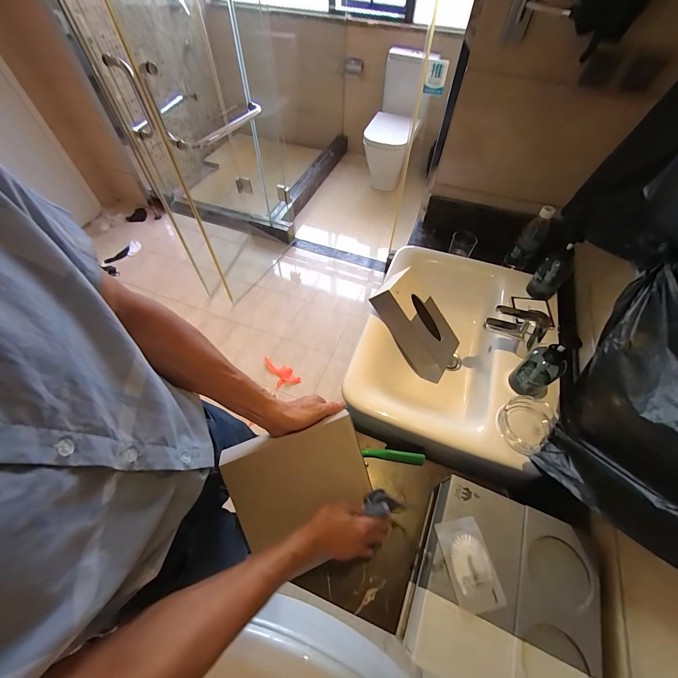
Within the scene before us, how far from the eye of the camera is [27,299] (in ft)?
0.693

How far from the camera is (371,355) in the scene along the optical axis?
0.932 m

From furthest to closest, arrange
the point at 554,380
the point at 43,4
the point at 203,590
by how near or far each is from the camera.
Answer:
the point at 43,4, the point at 554,380, the point at 203,590

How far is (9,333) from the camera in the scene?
0.190 m

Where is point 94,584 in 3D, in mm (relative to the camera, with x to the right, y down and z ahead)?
(-191, 191, 240)

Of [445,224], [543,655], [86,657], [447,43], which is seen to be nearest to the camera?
[86,657]

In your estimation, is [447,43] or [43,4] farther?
[447,43]

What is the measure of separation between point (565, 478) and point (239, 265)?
229.8 centimetres

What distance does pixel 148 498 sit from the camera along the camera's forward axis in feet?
0.995

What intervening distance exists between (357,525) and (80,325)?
0.441 m

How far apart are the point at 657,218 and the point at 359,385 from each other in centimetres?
57.3

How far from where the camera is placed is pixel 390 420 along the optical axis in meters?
0.625

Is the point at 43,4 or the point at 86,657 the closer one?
the point at 86,657

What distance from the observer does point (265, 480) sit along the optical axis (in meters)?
0.492

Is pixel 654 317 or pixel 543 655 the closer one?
pixel 543 655

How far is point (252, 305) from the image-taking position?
5.966ft

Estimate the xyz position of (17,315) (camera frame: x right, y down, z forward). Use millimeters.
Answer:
(-209, -15, 200)

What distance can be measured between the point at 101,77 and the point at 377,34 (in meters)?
1.731

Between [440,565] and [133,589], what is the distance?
1.302ft

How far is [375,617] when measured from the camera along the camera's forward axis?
526mm

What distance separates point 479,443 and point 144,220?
2.621 metres

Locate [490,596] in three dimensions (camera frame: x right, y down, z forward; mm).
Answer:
(216, 366, 437)

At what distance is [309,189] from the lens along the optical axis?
2.377 m
